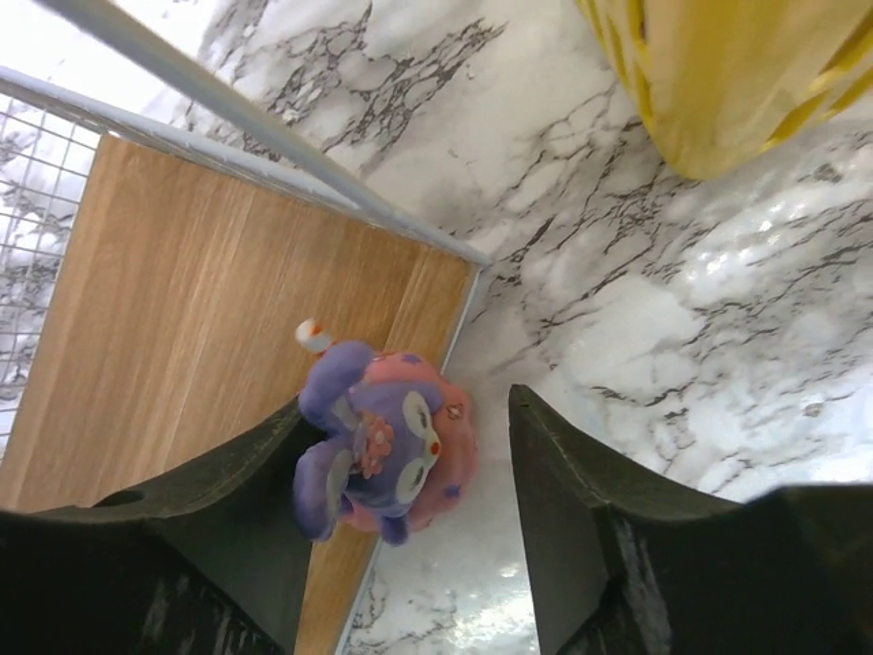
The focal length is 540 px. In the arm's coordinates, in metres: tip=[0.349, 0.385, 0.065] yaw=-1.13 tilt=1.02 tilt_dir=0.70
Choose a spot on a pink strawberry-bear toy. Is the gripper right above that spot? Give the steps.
Pink strawberry-bear toy: pixel (396, 463)
Spot straight below the gripper: (418, 401)
Gap right in the picture ~ 0.006 m (as if seen from straight overhead; perspective puts the point's pixel left of the landing spot)
Gap up in the picture ~ -0.014 m
Picture right, in the arm's axes = (cos(yaw), sin(yaw)) = (cos(-1.13), sin(-1.13)) = (0.427, -0.904)
Picture up, in the arm's axes = (-sin(yaw), cos(yaw)) = (0.904, 0.427)
Move = gap right * picture right + gap up * picture up = 0.006 * (0.427, -0.904) + (-0.014) * (0.904, 0.427) = (-0.010, -0.011) m
Target = tip + move = (0.349, 0.385) + (-0.010, -0.011) = (0.339, 0.374) m
Length of the move = sqrt((-0.010)**2 + (-0.011)**2) = 0.015 m
Lined up (within 0.02 m)? 0.015 < 0.02, so yes
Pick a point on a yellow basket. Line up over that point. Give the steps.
Yellow basket: pixel (726, 78)
Spot straight below the gripper: (418, 401)
Gap right in the picture ~ 0.075 m
Gap up in the picture ~ 0.052 m
Picture right, in the arm's axes = (cos(yaw), sin(yaw)) = (cos(-1.13), sin(-1.13)) = (0.427, -0.904)
Picture up, in the arm's axes = (-sin(yaw), cos(yaw)) = (0.904, 0.427)
Move = gap right * picture right + gap up * picture up = 0.075 * (0.427, -0.904) + 0.052 * (0.904, 0.427) = (0.079, -0.046) m
Target = tip + move = (0.349, 0.385) + (0.079, -0.046) = (0.428, 0.339) m
Length of the move = sqrt(0.079**2 + (-0.046)**2) = 0.091 m
Lined up before moving (within 0.02 m)? 0.091 >= 0.02, so no
